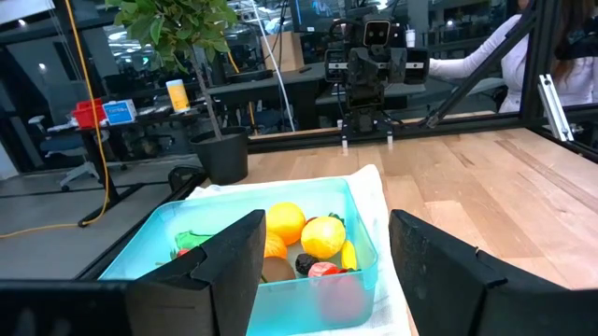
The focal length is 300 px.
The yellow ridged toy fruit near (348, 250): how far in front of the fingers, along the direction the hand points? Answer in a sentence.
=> The fingertips would draw level with the yellow ridged toy fruit near (348, 250) after a forward move of 17.7 centimeters.
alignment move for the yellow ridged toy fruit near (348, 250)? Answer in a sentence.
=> Centering the claw on the yellow ridged toy fruit near (348, 250) means moving it 3.8 centimeters to the right and 13.4 centimeters down.
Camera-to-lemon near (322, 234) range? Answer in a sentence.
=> The picture puts the lemon near (322, 234) at a depth of 32.4 centimeters.
